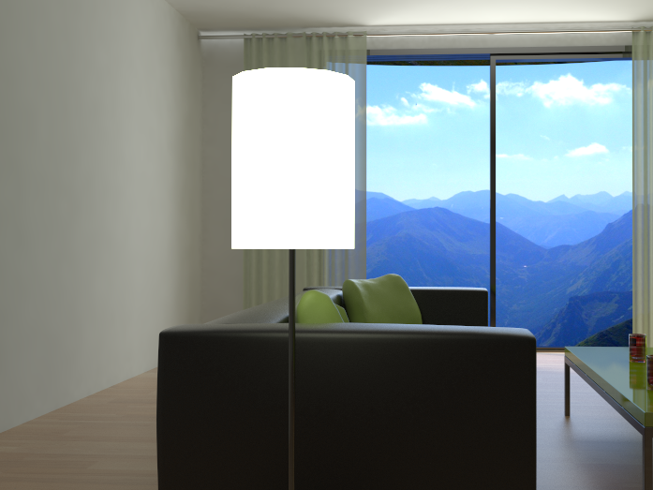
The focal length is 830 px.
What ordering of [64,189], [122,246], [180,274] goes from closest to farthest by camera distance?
[64,189]
[122,246]
[180,274]

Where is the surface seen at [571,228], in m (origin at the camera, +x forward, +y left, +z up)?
(12.54, -3.77, 0.26)

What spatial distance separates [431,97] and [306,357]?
36.5 ft

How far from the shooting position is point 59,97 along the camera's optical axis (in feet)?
14.7

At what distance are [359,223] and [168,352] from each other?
4544 mm

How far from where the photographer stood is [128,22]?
5.42 metres

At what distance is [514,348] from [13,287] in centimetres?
272

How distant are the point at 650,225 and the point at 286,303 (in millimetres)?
4126

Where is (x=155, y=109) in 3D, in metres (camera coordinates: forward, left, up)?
(5.92, 1.19, 0.95)

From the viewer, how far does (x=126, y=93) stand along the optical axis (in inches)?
212

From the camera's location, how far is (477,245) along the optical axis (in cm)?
1283

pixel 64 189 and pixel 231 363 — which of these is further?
pixel 64 189

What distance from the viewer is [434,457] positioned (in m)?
2.15

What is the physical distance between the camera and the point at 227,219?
701cm

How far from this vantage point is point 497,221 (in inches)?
503

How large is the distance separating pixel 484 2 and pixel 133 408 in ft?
12.2

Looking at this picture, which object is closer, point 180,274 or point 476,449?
point 476,449

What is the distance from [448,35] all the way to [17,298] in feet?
13.3

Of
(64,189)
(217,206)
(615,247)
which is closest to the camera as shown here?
(64,189)

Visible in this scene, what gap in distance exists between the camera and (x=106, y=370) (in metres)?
5.09

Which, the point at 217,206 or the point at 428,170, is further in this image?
the point at 428,170

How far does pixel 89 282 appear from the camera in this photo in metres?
4.85

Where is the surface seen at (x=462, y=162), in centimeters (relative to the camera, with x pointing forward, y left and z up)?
(1286, -212, 129)
